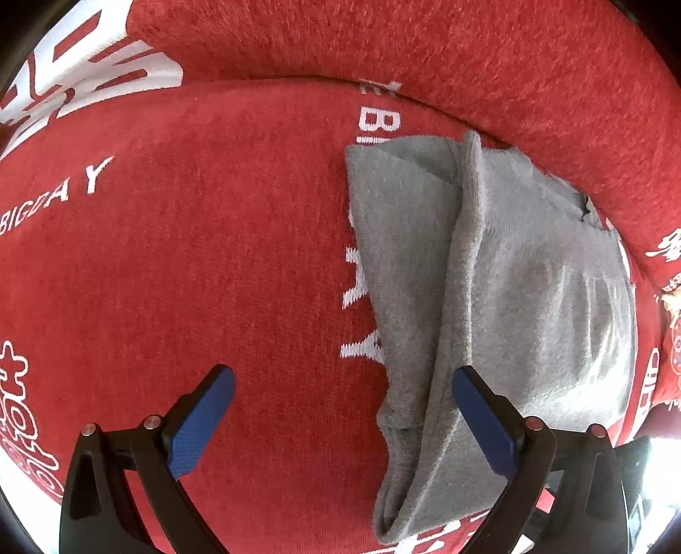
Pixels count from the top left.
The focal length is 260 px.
> Point to the red cloth.
<256, 256>
